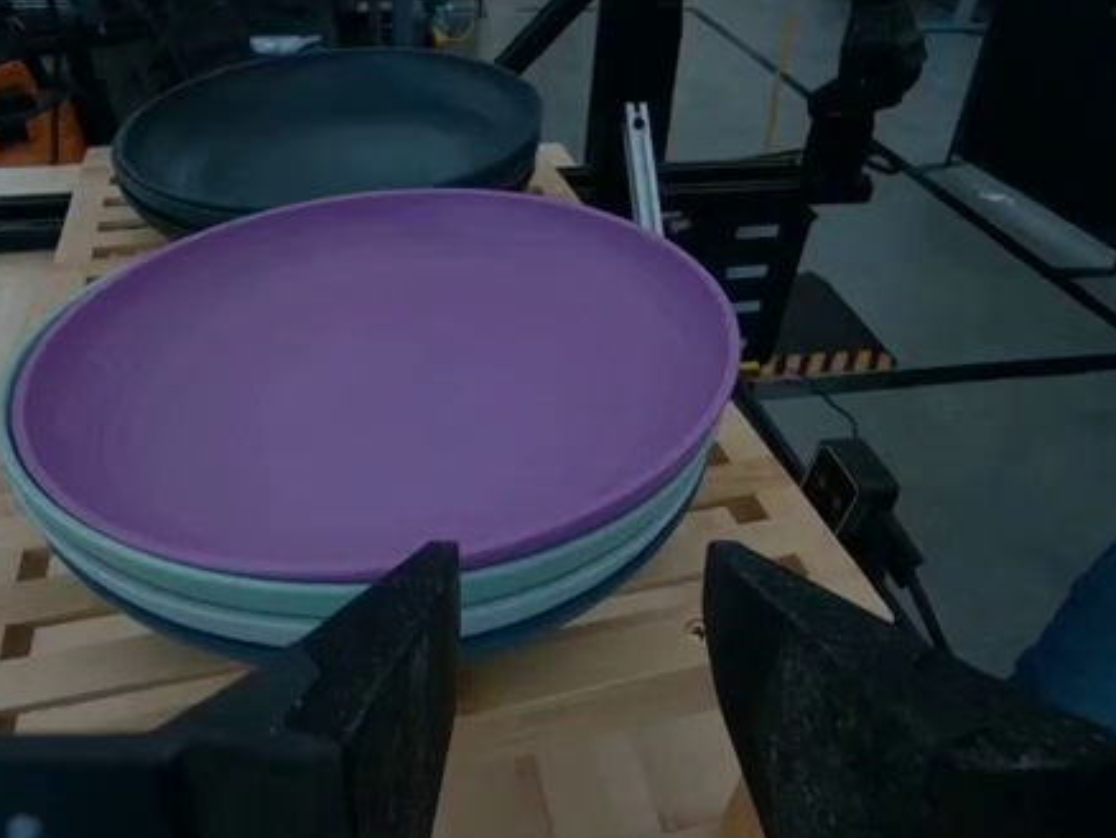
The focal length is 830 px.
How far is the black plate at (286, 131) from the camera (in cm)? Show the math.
Actual span: about 20.8 cm
Opposite edges: (112, 153), (537, 102)
Span in pixels = sqrt((537 - 112)^2 + (153 - 102)^2) = 428 px
Distance from the camera = focal length * actual span / span in pixels = 830 * 20.8 / 428 = 40.3 cm
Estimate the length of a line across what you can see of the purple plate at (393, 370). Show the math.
Actual span: about 19.0 cm
Opposite edges: (14, 427), (738, 343)
Span in pixels = sqrt((738 - 14)^2 + (427 - 343)^2) = 729 px
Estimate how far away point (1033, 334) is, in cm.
211.9
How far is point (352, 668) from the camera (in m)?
0.070
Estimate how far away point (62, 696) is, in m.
0.209
